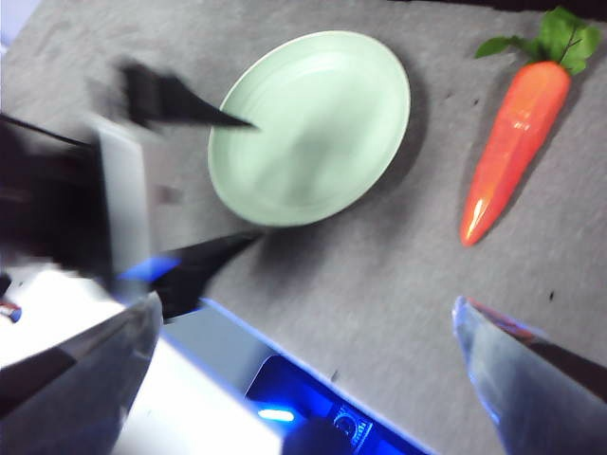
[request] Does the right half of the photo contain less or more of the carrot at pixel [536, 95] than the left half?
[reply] more
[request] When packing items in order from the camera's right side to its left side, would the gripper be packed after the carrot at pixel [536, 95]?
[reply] yes
